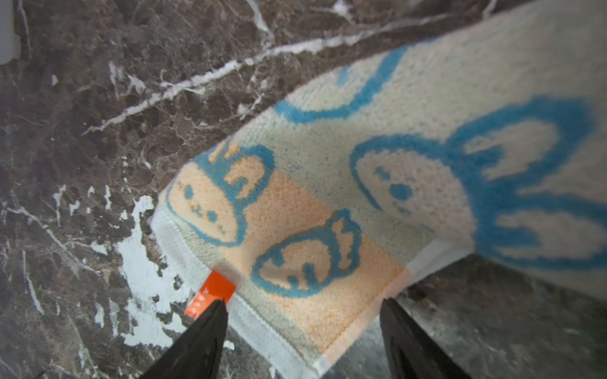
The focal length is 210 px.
**Question:** Depth estimate for the surface at [252, 292], please. Measure in centimeters.
**Answer:** ~13.6 cm

**Question:** What's the camera's distance to the surface at [144, 107]? Measure in centimeters.
**Answer:** ~15.9 cm

**Question:** Depth difference? the surface at [85, 239] vs. the surface at [318, 297]. Measure in centimeters.
**Answer:** ~8.5 cm

**Question:** What's the distance from my viewpoint to the surface at [434, 27]? Measure in centimeters.
**Answer:** ~9.2 cm

**Question:** How far is it from the surface at [144, 107] over to the surface at [425, 41]? Measure in centimeters.
**Answer:** ~18.4 cm

**Question:** Need depth of the surface at [320, 335] from the camera. Measure in centimeters.
**Answer:** ~12.3 cm

